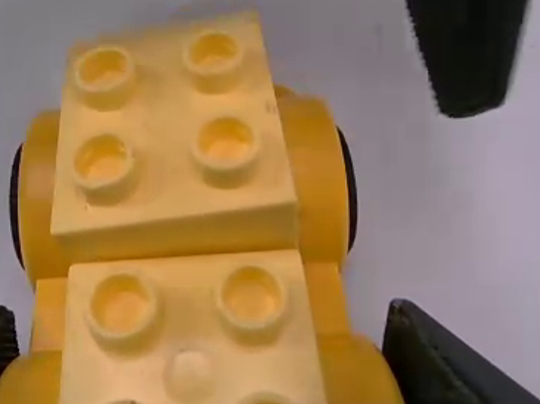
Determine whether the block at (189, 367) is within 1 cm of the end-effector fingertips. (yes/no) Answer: No.
